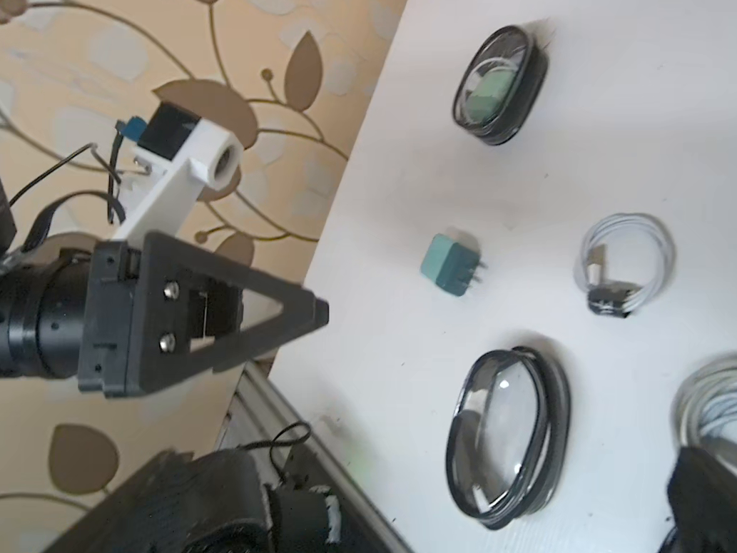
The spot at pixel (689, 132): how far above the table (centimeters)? 0.0
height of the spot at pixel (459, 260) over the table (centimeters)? 1.5
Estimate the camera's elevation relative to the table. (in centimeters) 30.6
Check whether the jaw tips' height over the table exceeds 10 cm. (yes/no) yes
